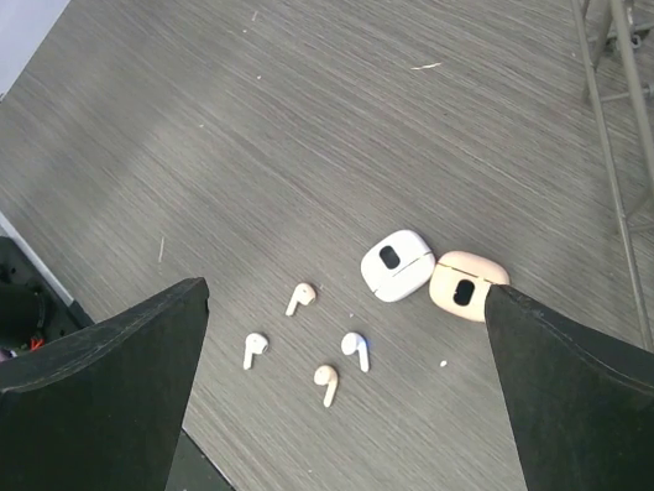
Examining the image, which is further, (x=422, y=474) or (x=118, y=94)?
(x=118, y=94)

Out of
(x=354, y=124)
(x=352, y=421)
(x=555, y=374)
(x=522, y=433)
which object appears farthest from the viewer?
(x=354, y=124)

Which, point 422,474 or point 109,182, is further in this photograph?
point 109,182

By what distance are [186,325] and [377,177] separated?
28.4 centimetres

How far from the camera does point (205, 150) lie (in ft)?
1.524

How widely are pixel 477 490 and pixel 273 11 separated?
0.443 metres

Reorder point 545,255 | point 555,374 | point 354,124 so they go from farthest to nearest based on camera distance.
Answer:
point 354,124, point 545,255, point 555,374

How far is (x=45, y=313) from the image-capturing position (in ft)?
1.604

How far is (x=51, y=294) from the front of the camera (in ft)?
1.640

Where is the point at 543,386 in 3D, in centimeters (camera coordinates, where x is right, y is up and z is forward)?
(4.7, -3.0, 10.2)

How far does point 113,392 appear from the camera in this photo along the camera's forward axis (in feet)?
0.313

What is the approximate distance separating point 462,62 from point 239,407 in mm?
339

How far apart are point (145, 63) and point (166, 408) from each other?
18.85 inches

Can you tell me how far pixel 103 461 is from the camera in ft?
0.301

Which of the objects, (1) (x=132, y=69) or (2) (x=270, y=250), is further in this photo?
(1) (x=132, y=69)

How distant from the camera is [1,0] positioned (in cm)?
58.8

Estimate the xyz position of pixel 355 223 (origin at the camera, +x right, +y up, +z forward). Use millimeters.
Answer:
(24, 18, 397)

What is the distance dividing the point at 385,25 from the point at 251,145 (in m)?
0.159

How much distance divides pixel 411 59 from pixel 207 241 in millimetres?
240

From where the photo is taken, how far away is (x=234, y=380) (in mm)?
416

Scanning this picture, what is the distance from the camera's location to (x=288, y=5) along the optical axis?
17.95 inches

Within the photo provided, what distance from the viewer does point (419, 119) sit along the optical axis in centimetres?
39.0

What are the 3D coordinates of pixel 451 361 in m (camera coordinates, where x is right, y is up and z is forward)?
(0.092, -0.085, 0.351)
